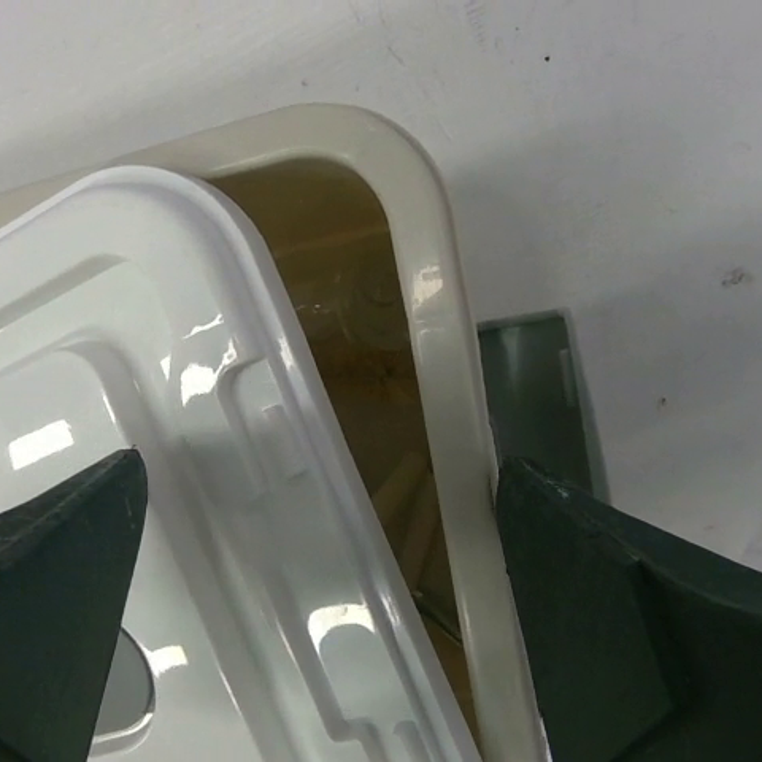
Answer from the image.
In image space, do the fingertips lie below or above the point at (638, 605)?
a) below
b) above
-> b
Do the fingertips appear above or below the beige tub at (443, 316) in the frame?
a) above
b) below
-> b
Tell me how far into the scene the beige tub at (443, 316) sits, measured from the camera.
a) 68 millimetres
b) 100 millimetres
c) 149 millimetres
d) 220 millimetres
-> c
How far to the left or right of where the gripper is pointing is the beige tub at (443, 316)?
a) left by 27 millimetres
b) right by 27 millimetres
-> b
